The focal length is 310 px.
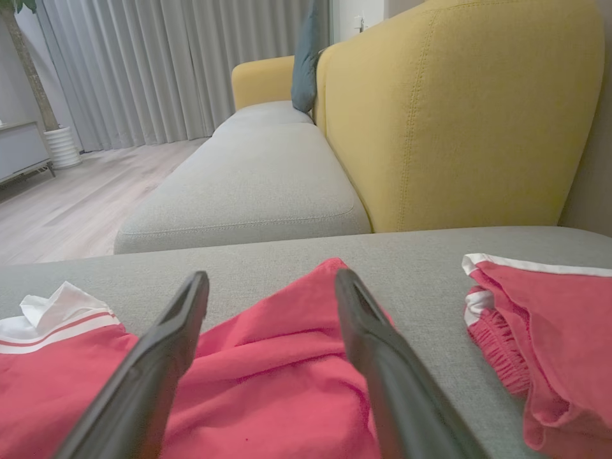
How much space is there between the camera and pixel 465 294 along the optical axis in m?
0.33

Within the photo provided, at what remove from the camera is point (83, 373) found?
0.23m

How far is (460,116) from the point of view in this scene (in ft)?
1.66

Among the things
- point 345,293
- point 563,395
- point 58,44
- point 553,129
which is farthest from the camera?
point 58,44

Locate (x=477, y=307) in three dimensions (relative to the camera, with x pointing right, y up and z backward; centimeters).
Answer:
(13.2, -6.1, -25.4)

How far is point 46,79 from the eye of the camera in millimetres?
3105

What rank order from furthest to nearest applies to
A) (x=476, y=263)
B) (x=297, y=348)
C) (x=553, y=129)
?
(x=553, y=129)
(x=476, y=263)
(x=297, y=348)

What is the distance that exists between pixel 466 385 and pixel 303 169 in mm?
671

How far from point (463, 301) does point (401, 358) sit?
0.903 ft

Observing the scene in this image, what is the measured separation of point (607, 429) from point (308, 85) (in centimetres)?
179.6

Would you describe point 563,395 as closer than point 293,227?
Yes

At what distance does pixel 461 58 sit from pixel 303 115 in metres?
1.45

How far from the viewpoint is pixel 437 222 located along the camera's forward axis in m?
0.58

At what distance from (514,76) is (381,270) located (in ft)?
1.16

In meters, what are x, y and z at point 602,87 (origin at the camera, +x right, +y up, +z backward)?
(0.446, 0.214, -0.520)

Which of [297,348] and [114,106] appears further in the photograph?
[114,106]

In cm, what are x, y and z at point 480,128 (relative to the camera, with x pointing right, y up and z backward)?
(25.9, 15.0, -51.2)

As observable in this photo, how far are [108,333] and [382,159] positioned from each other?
20.74 inches

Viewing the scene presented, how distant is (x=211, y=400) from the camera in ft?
0.62

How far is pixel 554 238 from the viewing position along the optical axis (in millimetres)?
457

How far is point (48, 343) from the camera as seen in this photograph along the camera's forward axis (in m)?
0.24

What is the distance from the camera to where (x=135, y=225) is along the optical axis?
0.65m

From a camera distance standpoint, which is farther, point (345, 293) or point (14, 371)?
point (14, 371)
